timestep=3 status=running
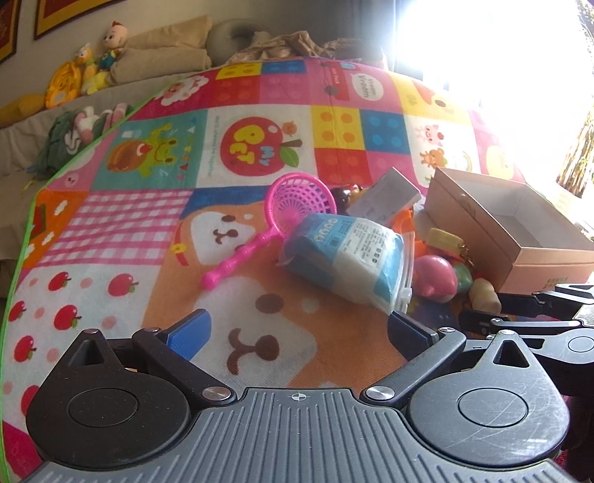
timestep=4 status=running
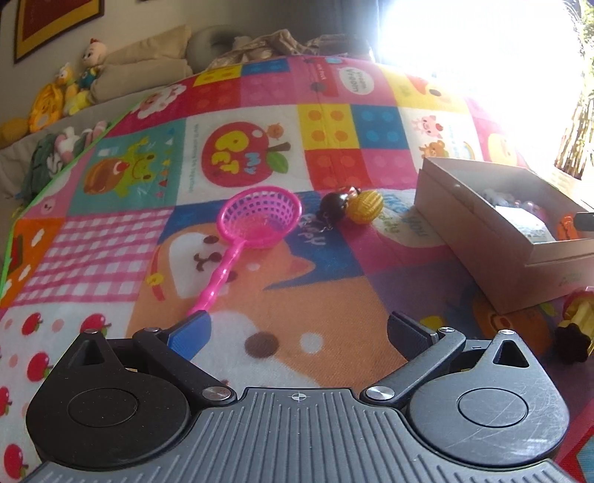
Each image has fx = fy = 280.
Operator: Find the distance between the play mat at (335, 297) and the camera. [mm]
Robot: Somewhere near 213mm.
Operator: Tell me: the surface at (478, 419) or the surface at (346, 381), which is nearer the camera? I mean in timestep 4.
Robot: The surface at (478, 419) is the nearer one.
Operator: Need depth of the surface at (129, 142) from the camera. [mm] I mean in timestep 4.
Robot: Roughly 429mm.
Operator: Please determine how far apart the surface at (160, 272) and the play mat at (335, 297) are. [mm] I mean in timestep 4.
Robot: Somewhere around 162mm.
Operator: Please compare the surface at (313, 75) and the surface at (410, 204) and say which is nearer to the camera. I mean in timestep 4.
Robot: It's the surface at (410, 204).
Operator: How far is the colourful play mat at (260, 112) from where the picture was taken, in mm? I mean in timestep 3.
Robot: Approximately 487mm.
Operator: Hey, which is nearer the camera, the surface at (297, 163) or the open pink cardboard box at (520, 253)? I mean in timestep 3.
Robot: The open pink cardboard box at (520, 253) is closest.
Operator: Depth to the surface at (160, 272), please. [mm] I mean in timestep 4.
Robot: Looks like 241mm.
